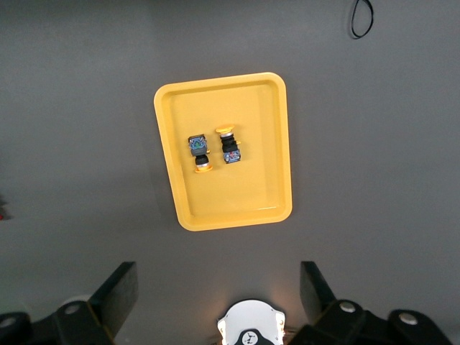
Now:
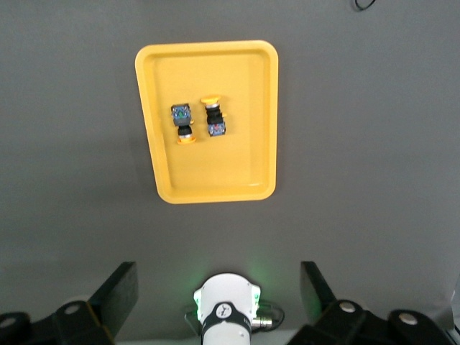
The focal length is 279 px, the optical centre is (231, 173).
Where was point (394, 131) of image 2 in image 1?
[404, 146]
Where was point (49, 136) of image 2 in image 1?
[75, 174]
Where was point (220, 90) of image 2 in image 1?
[233, 119]
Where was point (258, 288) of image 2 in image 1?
[282, 314]
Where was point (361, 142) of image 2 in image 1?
[372, 159]
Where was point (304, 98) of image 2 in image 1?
[313, 121]
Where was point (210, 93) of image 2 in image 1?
[224, 123]
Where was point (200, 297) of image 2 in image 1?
[225, 326]
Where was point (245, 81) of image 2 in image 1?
[256, 110]
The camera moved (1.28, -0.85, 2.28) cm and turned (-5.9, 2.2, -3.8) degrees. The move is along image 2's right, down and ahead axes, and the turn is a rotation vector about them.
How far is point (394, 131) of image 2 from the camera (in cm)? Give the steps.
In image 1: (404, 146)
Lens distortion: small
With the camera's turn undone = (404, 146) rotated by (5.9, -2.2, 3.8) degrees = (394, 129)
Disparity in y = 129 - 131 = -2 px, too small to triangulate
Depth ≈ 60.5 cm
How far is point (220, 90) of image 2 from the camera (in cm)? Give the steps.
In image 1: (233, 119)
Lens distortion: small
With the camera's turn undone = (233, 119) rotated by (5.9, -2.2, 3.8) degrees = (227, 88)
Disparity in x = 227 - 220 = 7 px, too small to triangulate
Depth ≈ 56.0 cm
